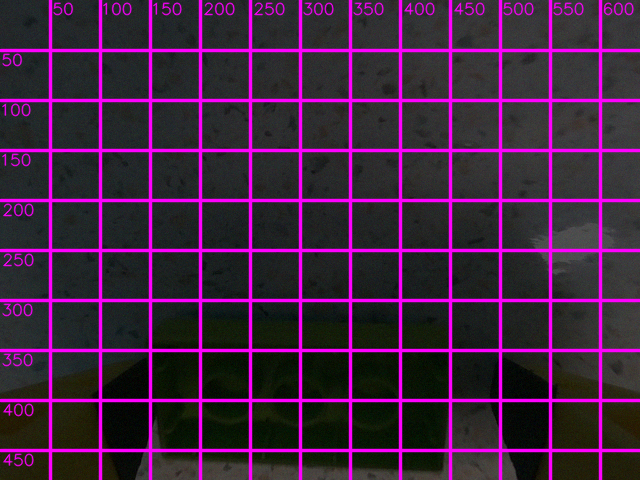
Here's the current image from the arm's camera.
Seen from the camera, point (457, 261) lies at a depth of 8.6 cm.
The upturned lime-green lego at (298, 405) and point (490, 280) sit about 5.2 cm from each other.
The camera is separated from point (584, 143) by 7.8 cm.
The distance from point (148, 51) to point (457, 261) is 7.8 cm.
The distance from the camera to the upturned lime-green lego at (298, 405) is 8.8 cm.
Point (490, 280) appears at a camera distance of 8.7 cm.
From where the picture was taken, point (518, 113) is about 7.7 cm away.
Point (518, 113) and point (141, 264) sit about 8.8 cm from each other.
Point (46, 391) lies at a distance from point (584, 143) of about 11.6 cm.
